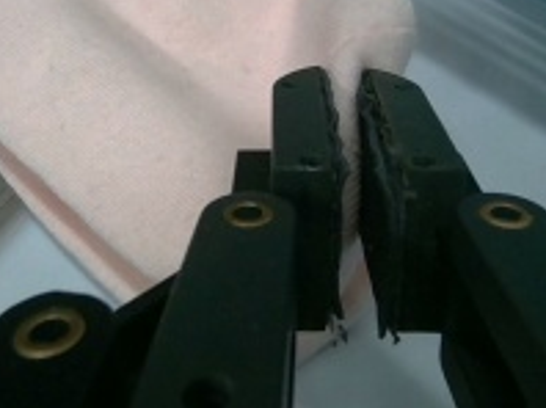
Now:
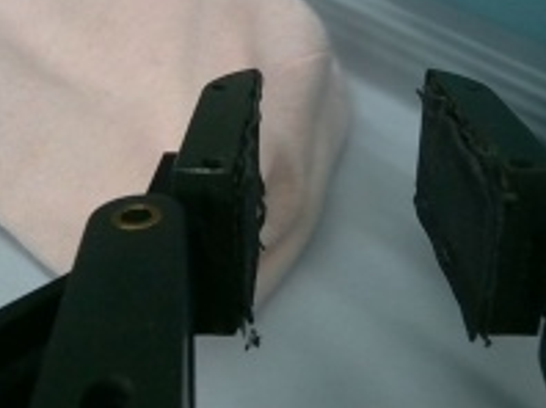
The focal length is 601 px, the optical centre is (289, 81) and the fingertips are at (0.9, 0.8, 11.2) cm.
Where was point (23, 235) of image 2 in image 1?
[87, 212]
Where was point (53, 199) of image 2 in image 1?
[124, 171]
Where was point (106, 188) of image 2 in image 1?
[184, 164]
